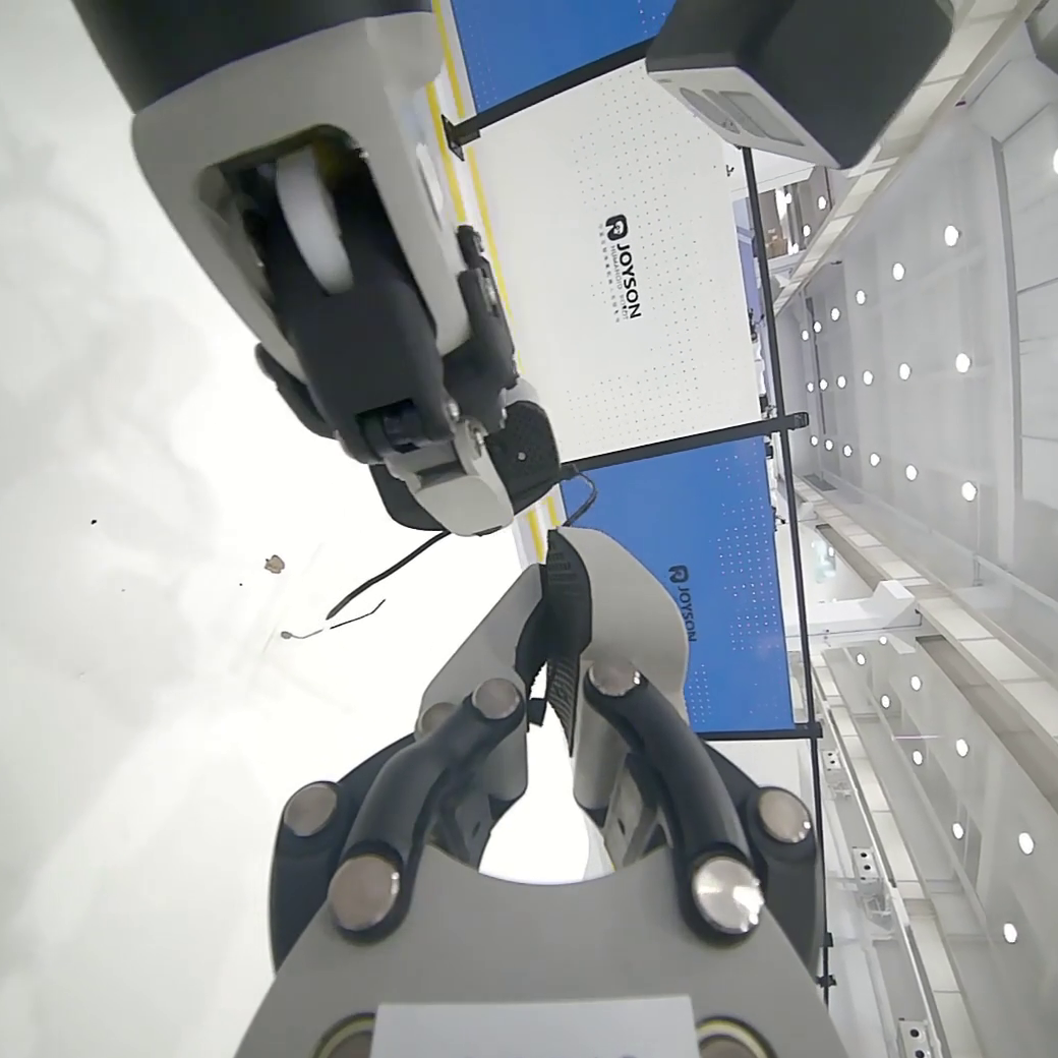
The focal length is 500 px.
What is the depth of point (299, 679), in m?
0.310
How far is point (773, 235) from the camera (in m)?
5.374
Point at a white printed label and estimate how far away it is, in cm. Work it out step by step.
Pixel: (594, 1035)
Edges: (375, 1035), (695, 1035)
Span in pixels = 695 - 375 = 320 px
Physical span ≈ 3.1 cm
Distance from the camera = focal length · physical span / span in pixels = 500 · 3.1 / 320 = 4.8 cm
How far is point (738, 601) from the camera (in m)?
1.885
